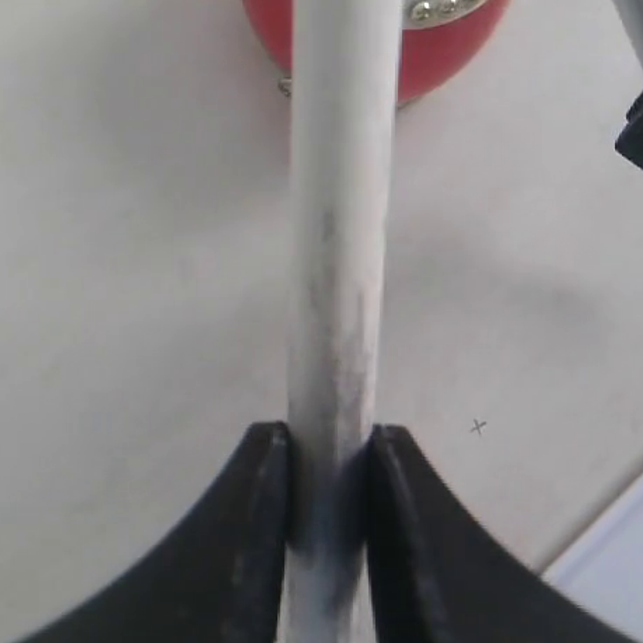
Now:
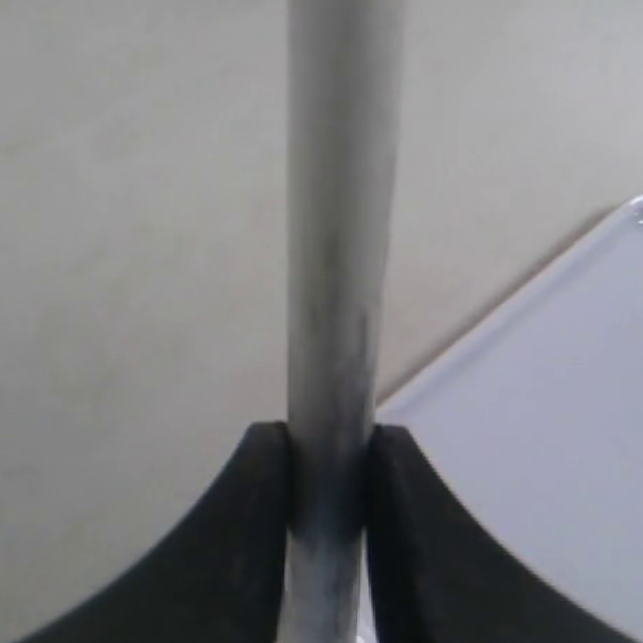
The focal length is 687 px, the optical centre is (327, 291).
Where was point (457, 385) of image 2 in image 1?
[611, 548]
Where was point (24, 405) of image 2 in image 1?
hidden
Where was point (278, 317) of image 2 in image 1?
hidden
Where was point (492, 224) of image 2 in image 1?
[626, 398]
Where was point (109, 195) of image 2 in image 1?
hidden
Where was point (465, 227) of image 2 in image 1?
[601, 403]
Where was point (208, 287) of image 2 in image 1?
hidden
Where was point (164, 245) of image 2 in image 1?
hidden
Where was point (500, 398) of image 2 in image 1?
out of view
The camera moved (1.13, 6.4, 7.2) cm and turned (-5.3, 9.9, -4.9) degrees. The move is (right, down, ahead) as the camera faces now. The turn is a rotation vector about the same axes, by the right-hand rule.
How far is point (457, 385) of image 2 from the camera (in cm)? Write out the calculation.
Match in image 1: (611, 548)
Lens distortion: small
Without the rotation = (611, 548) rotated by (5.3, -9.9, 4.9) degrees = (456, 483)
Parallax in y = 483 − 385 = 98 px
Pixels from centre = 483 − 291 = 192 px
Depth = (focal length × move down − pixels from centre × move ahead) ÷ parallax = (687 × 6.4 − 192 × 7.2) ÷ 98 = (4396.8 − 1382.4) ÷ 98 = 3014.4 ÷ 98 = 30.8 cm
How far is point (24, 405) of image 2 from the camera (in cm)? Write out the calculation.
Match in image 1: hidden, so can't triangulate
Depth by eye ≈ 26.9 cm
